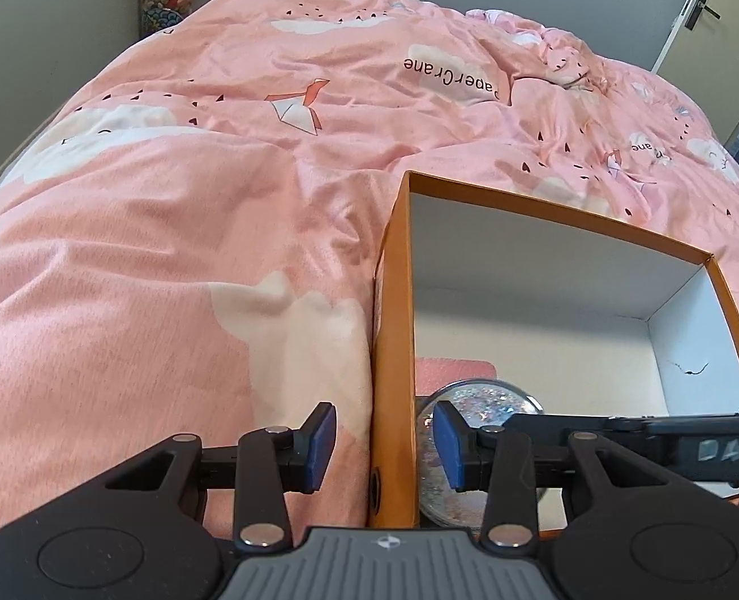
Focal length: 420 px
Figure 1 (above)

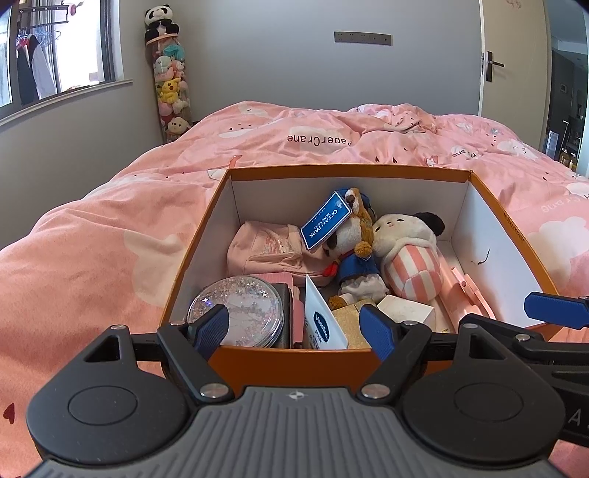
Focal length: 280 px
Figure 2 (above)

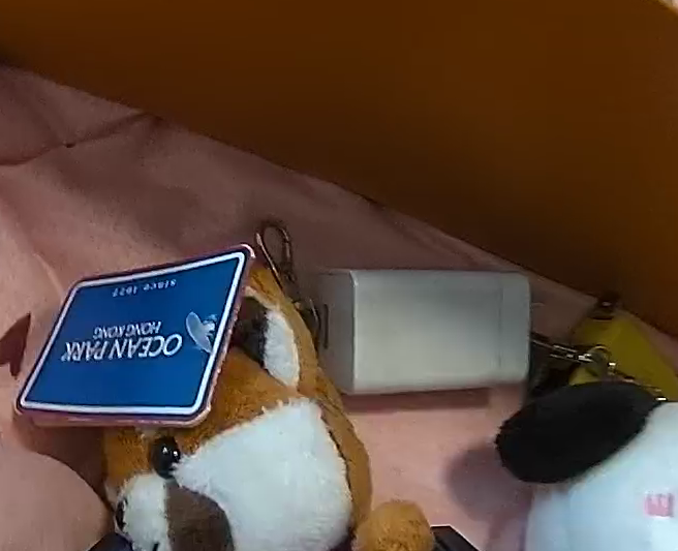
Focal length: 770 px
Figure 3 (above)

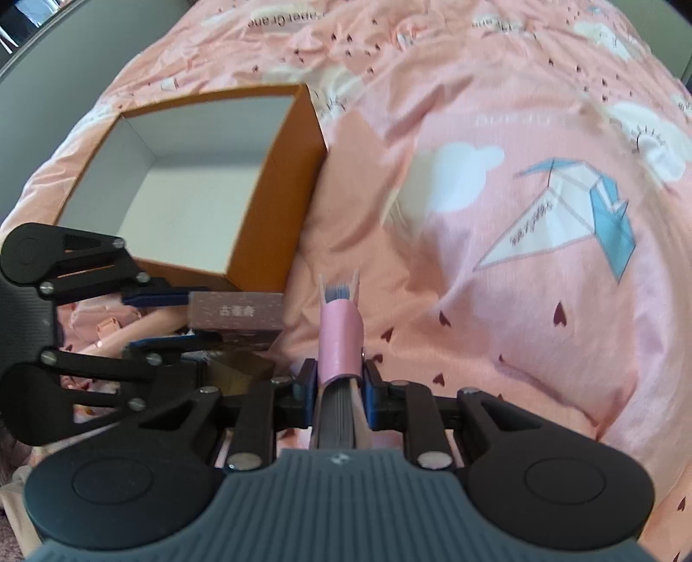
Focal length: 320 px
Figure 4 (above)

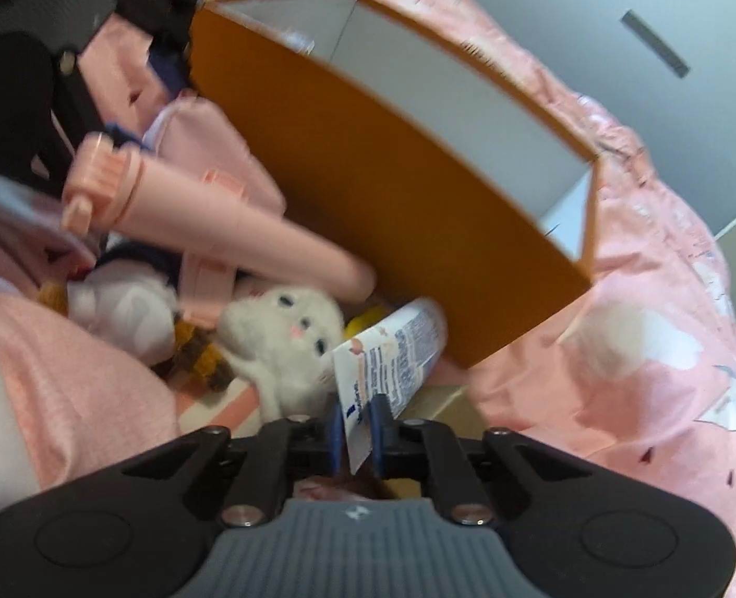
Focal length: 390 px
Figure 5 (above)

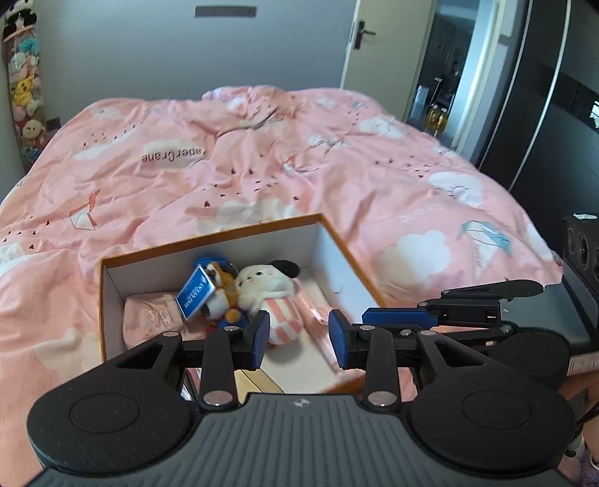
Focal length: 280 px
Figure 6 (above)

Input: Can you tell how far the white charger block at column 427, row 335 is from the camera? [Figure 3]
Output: Looks like 0.202 metres.
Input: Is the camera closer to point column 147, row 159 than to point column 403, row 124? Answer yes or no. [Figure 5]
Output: yes
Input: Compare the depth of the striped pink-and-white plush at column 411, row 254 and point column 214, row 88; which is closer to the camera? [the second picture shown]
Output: Should be the striped pink-and-white plush at column 411, row 254.
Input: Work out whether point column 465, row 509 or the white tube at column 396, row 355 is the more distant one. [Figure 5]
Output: The white tube at column 396, row 355 is further away.
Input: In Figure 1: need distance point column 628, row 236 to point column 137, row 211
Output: 0.356 metres or so.
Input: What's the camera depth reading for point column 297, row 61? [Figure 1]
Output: Approximately 0.538 metres.
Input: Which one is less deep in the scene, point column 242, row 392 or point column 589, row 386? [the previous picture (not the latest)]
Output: The closer one is point column 242, row 392.
